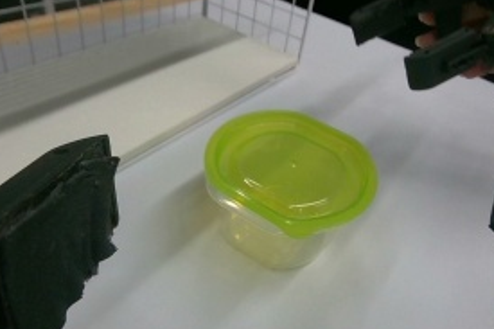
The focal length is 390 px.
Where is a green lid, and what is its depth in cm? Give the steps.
Pixel: (288, 166)
Edges: (222, 127), (362, 211)
Apparent size = sqrt((362 - 222)^2 + (211 - 127)^2) = 163 px
Physical size: about 10.1 cm
Depth = focal length * physical size / apparent size = 390 * 10.1 / 163 = 24.2 cm
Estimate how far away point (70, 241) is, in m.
0.072
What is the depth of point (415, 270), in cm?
26.6
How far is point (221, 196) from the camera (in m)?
0.208
